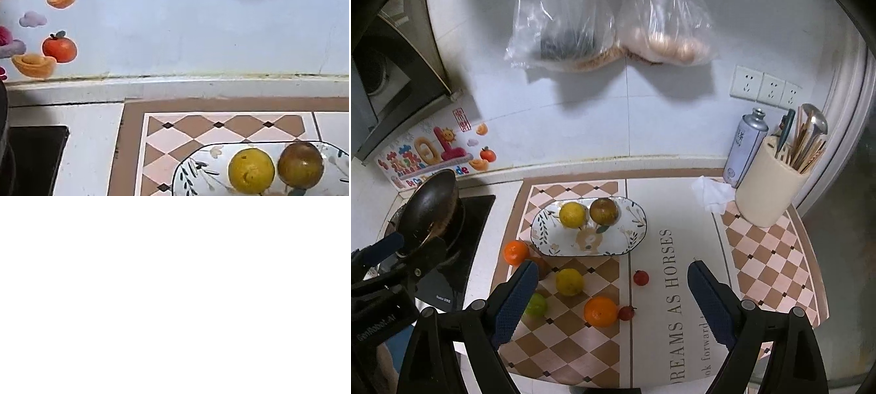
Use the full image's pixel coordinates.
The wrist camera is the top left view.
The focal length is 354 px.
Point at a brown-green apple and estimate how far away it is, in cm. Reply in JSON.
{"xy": [300, 164], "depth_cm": 45.7}
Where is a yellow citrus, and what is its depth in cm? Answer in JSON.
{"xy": [251, 170], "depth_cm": 44.9}
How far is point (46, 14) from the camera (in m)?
0.47
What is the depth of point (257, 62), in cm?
57.6
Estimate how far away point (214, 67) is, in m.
0.58
